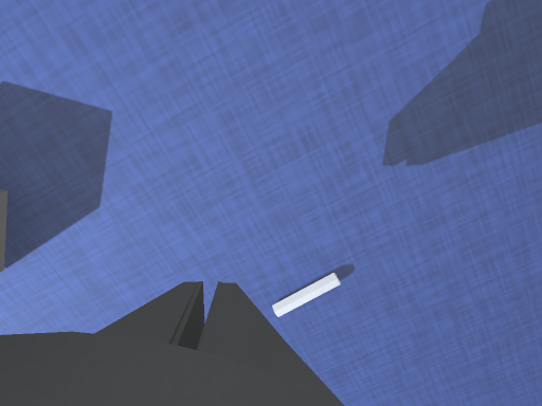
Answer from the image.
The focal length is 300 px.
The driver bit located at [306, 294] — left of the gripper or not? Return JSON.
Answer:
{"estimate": false}
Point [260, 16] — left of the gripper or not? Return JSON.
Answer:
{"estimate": false}
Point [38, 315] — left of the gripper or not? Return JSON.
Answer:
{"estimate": true}
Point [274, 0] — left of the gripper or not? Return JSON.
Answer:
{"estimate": false}
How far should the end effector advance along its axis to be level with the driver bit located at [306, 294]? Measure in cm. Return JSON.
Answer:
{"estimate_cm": 4.8}
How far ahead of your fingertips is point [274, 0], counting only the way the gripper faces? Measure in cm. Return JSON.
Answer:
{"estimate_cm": 5.5}
